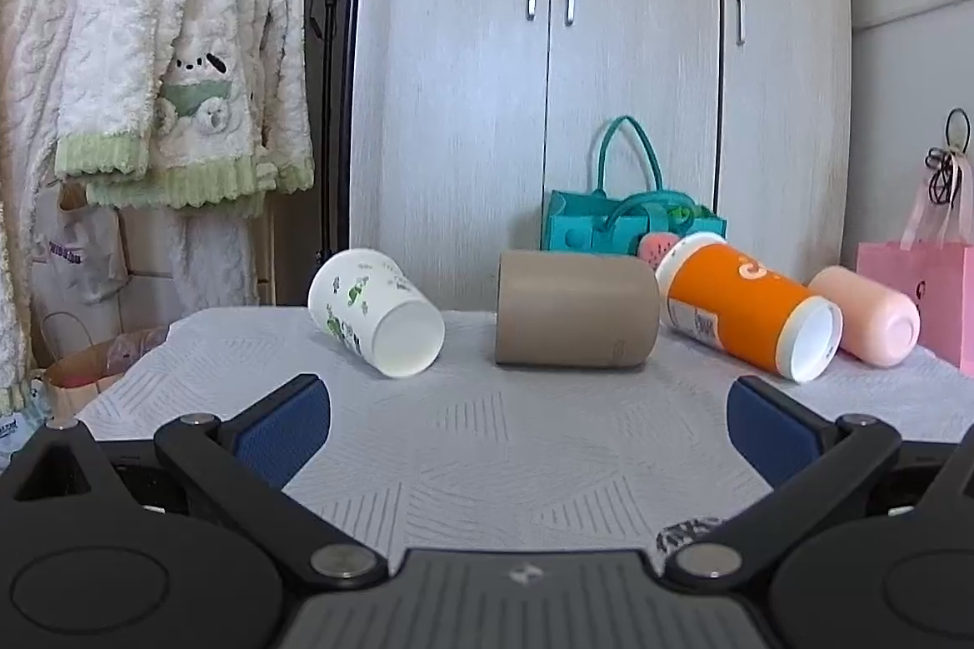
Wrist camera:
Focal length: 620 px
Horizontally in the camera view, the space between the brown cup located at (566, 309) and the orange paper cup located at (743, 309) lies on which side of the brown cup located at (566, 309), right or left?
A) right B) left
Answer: A)
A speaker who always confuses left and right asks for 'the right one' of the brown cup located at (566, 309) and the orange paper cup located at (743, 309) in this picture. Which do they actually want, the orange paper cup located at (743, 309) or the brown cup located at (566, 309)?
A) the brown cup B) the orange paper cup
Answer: A)
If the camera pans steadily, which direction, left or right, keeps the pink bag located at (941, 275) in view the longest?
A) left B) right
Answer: B)
